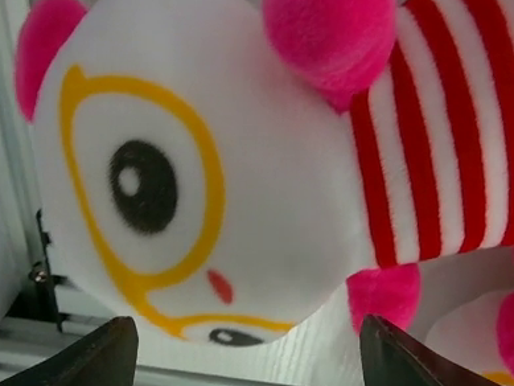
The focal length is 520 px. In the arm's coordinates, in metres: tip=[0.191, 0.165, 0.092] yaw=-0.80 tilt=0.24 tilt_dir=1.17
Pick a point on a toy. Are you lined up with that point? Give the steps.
Toy: at (229, 173)
Where the gripper would land: (247, 325)
Gap right in the image ≈ -0.004 m
Gap up in the image ≈ 0.048 m
Image right, in the arm's axes = (cos(yaw), sin(yaw)) = (cos(-0.80), sin(-0.80)) = (0.697, -0.717)
Image up, in the arm's axes = (-sin(yaw), cos(yaw)) = (0.717, 0.697)
Move = gap right × image right + gap up × image up = -0.004 × (0.697, -0.717) + 0.048 × (0.717, 0.697) = (0.032, 0.036) m
Target = tip + move = (0.191, 0.165) + (0.032, 0.036) = (0.223, 0.201) m
Length of the move = √(0.032² + 0.036²) = 0.048 m
Lined up (within 0.02 m)? 0.048 ≥ 0.02, so no
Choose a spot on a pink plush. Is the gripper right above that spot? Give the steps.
Pink plush: at (56, 15)
Where the gripper would land: (247, 325)
Gap right in the image ≈ -0.058 m
Gap up in the image ≈ 0.074 m
Image right, in the arm's axes = (cos(yaw), sin(yaw)) = (cos(-0.80), sin(-0.80)) = (0.697, -0.717)
Image up, in the arm's axes = (-sin(yaw), cos(yaw)) = (0.717, 0.697)
Move = gap right × image right + gap up × image up = -0.058 × (0.697, -0.717) + 0.074 × (0.717, 0.697) = (0.013, 0.093) m
Target = tip + move = (0.191, 0.165) + (0.013, 0.093) = (0.204, 0.258) m
Length of the move = √(0.013² + 0.093²) = 0.094 m
Lined up (within 0.02 m)? 0.094 ≥ 0.02, so no
